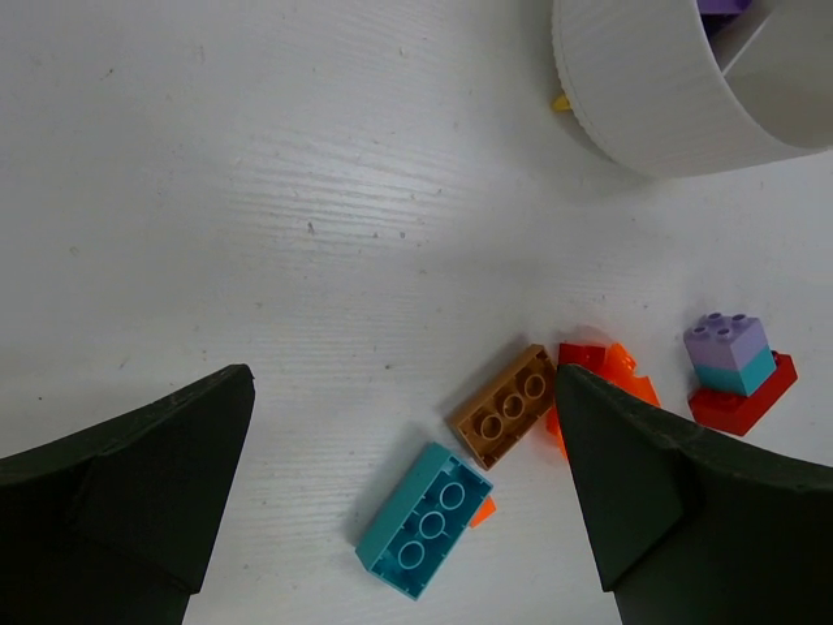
<question>How wide do my fingers need to spread to hold the teal block at pixel (414, 530)? No need to be exact.</question>
<answer>36 mm</answer>
<question>Determine whether the lilac brick at pixel (721, 341) is narrower than 20 mm. Yes or no?</question>
<answer>no</answer>
<question>What's the biggest dimension of the long brown lego plate? No need to be exact.</question>
<answer>62 mm</answer>
